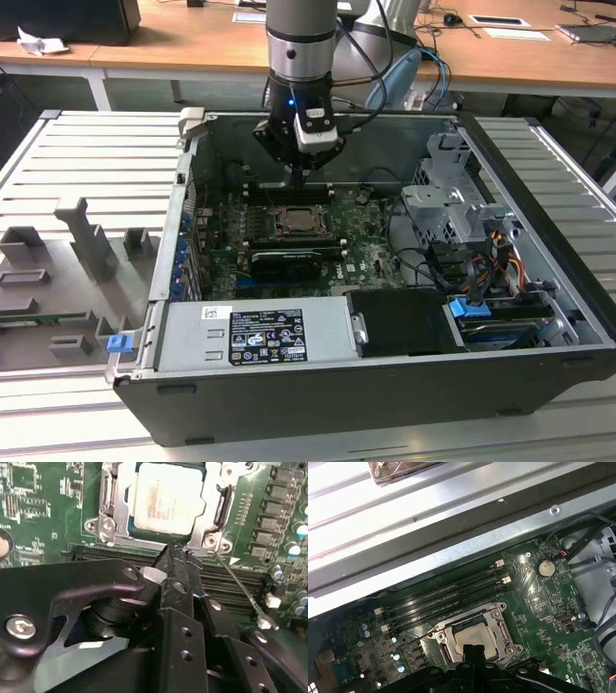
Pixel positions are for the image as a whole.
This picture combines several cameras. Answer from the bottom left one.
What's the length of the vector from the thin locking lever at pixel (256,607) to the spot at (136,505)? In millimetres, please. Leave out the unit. 114
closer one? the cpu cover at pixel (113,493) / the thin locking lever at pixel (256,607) cpu cover
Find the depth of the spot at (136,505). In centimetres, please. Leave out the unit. 20.8
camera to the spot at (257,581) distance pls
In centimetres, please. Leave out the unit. 23.9
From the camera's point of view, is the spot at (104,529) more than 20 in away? No
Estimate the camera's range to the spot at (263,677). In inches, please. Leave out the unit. 3.4
